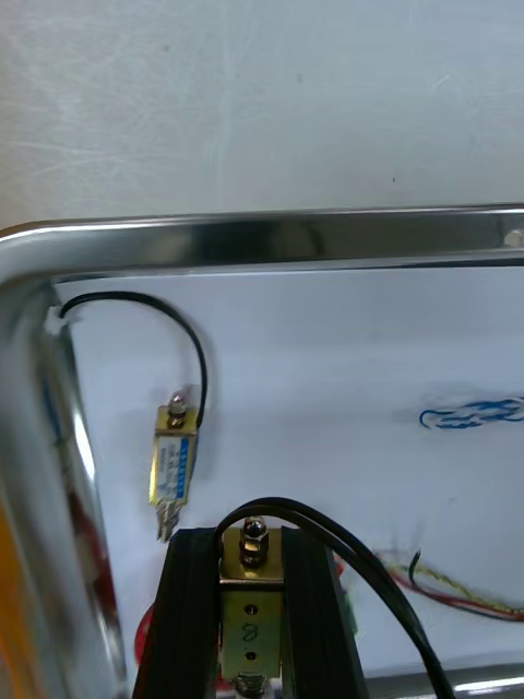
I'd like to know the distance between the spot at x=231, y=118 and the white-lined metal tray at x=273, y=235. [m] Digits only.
0.04
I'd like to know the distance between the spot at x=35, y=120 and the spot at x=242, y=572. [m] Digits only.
0.13
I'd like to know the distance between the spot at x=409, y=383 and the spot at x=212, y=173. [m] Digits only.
0.10
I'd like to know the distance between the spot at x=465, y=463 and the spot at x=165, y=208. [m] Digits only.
0.15
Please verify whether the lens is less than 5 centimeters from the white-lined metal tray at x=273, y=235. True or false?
false
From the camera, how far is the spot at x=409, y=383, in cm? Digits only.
15
